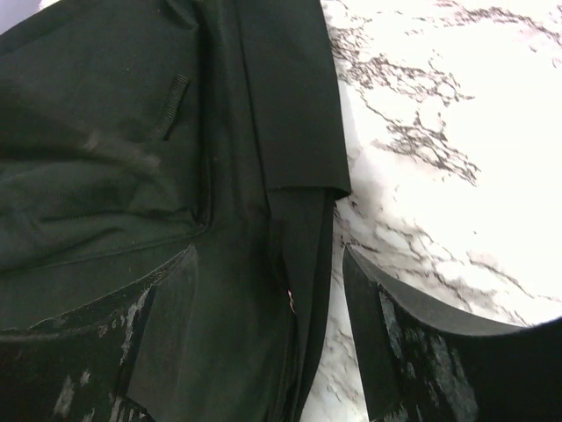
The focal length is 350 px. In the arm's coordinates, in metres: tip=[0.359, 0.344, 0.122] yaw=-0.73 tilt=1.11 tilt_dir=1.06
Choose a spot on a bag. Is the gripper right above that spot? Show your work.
Bag: pixel (174, 173)
Where the gripper would land: (308, 263)
Gap right in the picture ≈ -0.064 m
Gap up in the picture ≈ 0.050 m
Picture right, in the arm's axes = (cos(yaw), sin(yaw)) = (cos(-0.73), sin(-0.73)) = (0.745, -0.667)
Picture up, in the arm's axes = (-sin(yaw), cos(yaw)) = (0.667, 0.745)
Move = gap right * picture right + gap up * picture up = -0.064 * (0.745, -0.667) + 0.050 * (0.667, 0.745) = (-0.014, 0.080) m
Target = tip + move = (0.359, 0.344) + (-0.014, 0.080) = (0.345, 0.424) m
Distance to move = sqrt((-0.014)^2 + 0.080^2) = 0.081 m
Lined up (within 0.02 m)? 0.081 >= 0.02, so no
